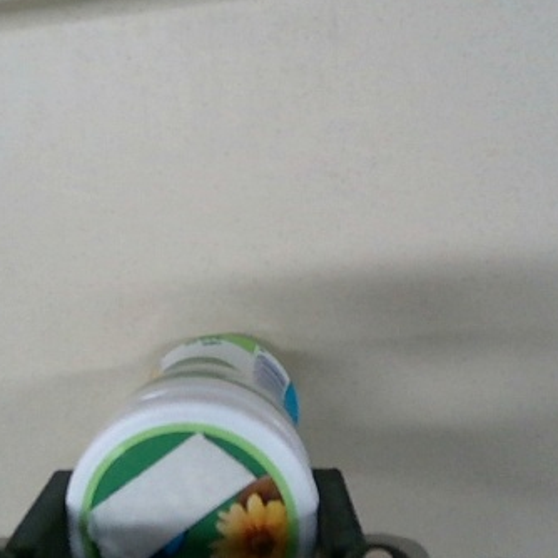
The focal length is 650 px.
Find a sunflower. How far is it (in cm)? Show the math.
Location: (253, 545)
Opposite edges: (219, 532), (284, 549)
Apparent span = √((284 - 219)² + (549 - 532)²) = 67 px
True span ≈ 1.4 cm
Distance from the camera = focal length × true span / apparent span = 650 × 1.4 / 67 = 13.6 cm
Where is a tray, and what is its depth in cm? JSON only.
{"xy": [453, 162], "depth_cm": 21.2}
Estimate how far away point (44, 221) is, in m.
0.222
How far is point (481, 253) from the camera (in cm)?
21.5
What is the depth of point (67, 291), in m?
0.224
